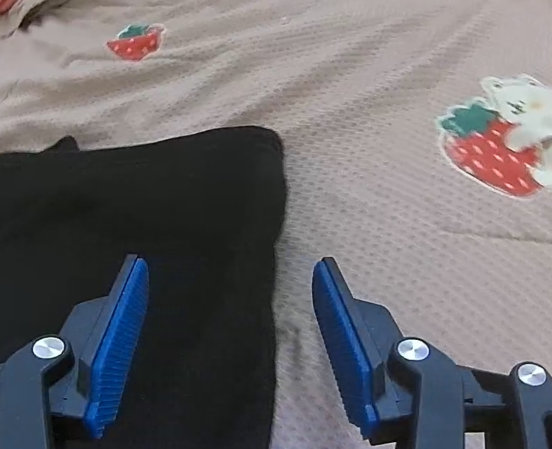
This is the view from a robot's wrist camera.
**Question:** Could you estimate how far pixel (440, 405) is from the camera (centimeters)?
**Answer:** Around 6.7 centimeters.

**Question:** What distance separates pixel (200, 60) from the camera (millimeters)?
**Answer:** Estimated at 294 millimeters.

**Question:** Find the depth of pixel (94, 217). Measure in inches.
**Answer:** Pixel (94, 217) sits about 8.2 inches away.

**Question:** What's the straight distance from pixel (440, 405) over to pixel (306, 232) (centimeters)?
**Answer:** About 14.4 centimeters.

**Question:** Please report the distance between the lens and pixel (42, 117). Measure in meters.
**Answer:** 0.290 meters, roughly.

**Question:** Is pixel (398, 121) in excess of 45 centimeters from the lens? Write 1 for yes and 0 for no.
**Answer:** 0

